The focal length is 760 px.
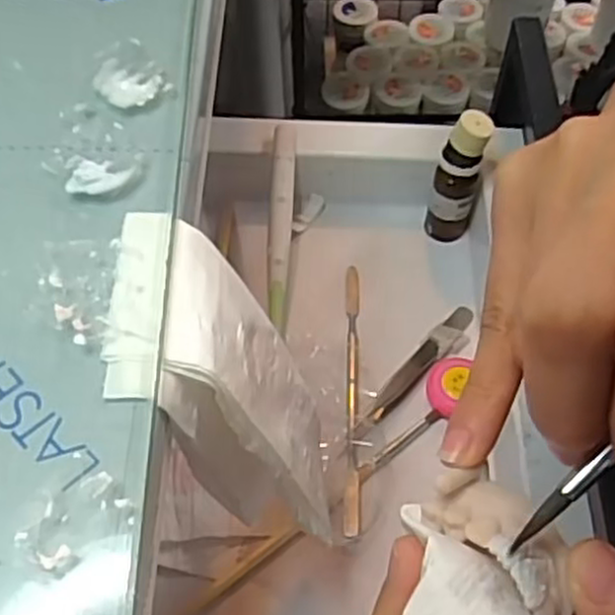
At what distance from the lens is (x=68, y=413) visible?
0.583 feet

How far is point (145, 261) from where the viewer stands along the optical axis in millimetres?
202

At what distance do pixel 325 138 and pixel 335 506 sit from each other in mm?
213

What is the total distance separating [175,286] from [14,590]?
0.270ft

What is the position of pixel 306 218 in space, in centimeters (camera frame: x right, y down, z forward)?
(0.0, -5.0, 45.3)

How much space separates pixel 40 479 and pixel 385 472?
0.698 feet

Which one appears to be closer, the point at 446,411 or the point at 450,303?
the point at 446,411

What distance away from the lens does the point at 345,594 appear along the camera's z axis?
32.4 centimetres

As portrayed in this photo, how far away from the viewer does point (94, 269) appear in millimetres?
198

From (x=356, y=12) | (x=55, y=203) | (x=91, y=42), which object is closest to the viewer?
(x=55, y=203)

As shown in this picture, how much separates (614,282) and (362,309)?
0.279 m

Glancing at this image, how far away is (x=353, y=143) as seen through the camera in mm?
442

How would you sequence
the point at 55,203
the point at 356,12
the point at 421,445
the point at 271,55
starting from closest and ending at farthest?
the point at 55,203, the point at 421,445, the point at 271,55, the point at 356,12

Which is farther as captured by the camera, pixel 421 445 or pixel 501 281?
pixel 421 445

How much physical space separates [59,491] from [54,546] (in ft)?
0.041

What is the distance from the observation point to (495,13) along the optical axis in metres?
0.908

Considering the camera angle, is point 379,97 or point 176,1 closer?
point 176,1

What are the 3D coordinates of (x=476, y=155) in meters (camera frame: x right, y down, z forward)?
(0.087, -0.076, 0.395)

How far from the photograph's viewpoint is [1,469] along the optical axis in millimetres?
170

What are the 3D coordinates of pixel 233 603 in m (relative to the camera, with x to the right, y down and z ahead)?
(-0.032, 0.128, 0.317)

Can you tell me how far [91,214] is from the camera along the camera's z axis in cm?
21.4

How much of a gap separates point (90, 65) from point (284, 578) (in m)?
0.216

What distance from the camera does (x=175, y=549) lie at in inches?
12.97
